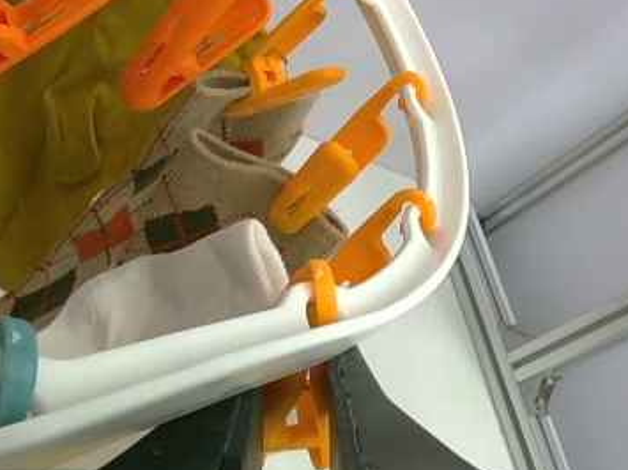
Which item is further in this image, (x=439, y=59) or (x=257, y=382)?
(x=439, y=59)

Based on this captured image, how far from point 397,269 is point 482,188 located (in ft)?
3.156

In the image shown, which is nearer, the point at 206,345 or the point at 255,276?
the point at 206,345

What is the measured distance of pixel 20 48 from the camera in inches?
7.07

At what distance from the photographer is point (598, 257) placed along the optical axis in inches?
38.28

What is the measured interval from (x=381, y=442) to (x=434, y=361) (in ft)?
2.408

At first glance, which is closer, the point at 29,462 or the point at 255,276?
the point at 29,462

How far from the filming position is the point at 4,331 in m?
0.089

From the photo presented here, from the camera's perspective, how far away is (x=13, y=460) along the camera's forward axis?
0.269 ft

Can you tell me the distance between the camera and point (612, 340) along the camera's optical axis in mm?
762

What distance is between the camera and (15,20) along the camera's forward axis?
0.590ft

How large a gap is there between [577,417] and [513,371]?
160 millimetres

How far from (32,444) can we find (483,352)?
834 mm

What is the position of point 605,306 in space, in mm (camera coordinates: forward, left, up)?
(761, -319, -79)

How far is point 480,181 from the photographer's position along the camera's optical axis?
3.499ft

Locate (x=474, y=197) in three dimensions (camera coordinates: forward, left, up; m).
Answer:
(1.099, -0.252, 0.059)

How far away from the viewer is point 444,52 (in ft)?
2.664

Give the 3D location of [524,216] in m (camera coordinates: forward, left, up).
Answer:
(1.101, -0.330, 0.028)

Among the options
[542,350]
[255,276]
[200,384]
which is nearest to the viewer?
[200,384]

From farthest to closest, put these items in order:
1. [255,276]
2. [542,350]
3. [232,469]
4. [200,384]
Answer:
[542,350], [255,276], [200,384], [232,469]

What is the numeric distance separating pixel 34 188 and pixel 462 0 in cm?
54.2

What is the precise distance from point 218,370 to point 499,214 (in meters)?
1.066

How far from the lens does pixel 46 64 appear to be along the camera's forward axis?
336mm
